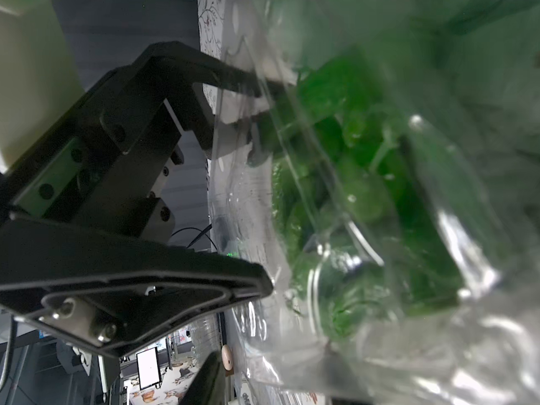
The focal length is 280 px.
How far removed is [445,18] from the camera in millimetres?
99

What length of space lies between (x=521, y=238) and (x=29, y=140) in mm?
178

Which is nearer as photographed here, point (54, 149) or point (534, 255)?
point (534, 255)

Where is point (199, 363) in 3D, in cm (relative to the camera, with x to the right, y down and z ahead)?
(-20.4, 43.5, 81.1)

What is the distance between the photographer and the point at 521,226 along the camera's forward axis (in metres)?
0.085

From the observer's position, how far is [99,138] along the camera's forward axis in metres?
0.123

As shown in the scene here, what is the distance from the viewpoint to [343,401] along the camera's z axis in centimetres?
7.3

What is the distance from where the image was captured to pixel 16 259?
8.1 cm

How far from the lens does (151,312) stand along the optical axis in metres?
0.106

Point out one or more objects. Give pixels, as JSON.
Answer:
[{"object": "lid film", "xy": [321, 370]}]

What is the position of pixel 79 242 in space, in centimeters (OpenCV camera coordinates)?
(-5.7, 1.1, 8.5)

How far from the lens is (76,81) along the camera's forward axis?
0.422ft

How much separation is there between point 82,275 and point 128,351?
0.045 metres

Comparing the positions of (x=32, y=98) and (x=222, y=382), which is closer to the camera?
(x=222, y=382)

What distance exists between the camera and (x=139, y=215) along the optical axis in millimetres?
141

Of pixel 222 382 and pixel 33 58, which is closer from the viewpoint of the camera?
pixel 222 382

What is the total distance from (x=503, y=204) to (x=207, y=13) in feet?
1.589

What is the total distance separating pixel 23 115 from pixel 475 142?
16.5cm
